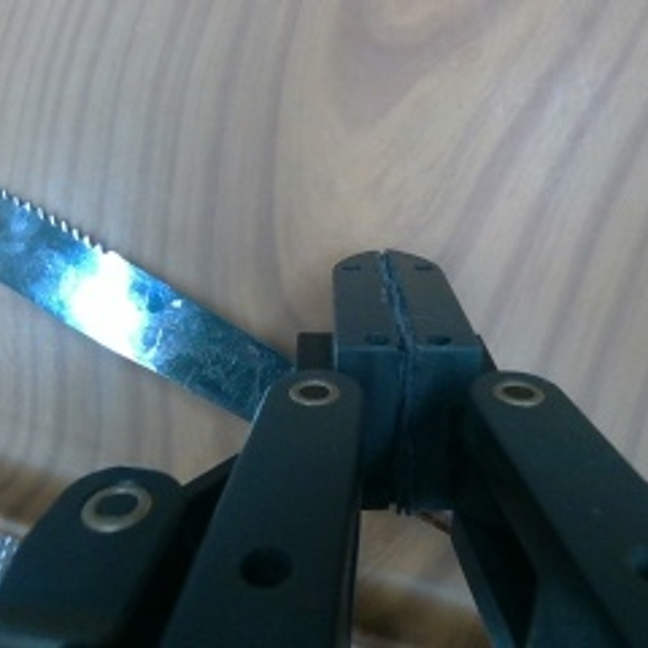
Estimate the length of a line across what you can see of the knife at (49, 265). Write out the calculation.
True size ~ 1.5 cm
Opposite edges: (29, 300), (72, 228)
Size in pixels = sqrt((72 - 29)**2 + (300 - 228)**2) = 84 px
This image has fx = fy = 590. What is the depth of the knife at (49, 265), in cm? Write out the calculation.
Distance = focal length * true size / size in pixels = 590 * 1.5 / 84 = 10.5 cm
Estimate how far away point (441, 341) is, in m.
0.08
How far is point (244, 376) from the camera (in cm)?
10.8
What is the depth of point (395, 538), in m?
0.11
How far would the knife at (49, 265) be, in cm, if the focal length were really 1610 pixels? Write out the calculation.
Distance = focal length * true size / size in pixels = 1610 * 1.5 / 84 = 28.8 cm
